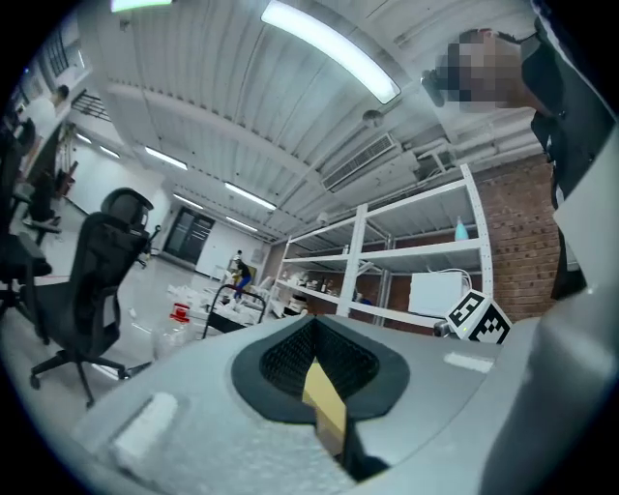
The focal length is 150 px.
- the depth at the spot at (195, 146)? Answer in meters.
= 2.198
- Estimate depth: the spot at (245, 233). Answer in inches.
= 232.4
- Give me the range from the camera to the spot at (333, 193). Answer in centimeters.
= 231.6
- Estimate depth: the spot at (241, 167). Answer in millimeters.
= 2665
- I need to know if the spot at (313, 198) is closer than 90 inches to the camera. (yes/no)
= no
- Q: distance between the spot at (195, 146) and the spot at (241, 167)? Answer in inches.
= 43.8
